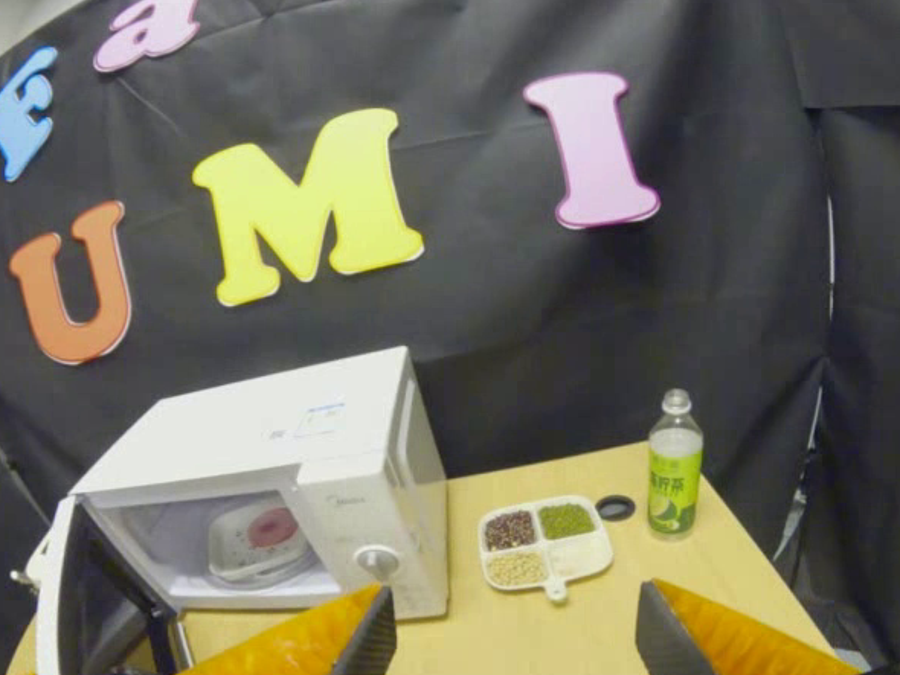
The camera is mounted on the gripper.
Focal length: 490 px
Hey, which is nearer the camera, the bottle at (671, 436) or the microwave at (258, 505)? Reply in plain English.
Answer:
The bottle is nearer.
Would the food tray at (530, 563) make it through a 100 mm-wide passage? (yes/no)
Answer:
No.
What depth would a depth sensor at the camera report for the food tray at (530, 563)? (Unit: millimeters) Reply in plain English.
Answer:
Its depth is about 557 mm.
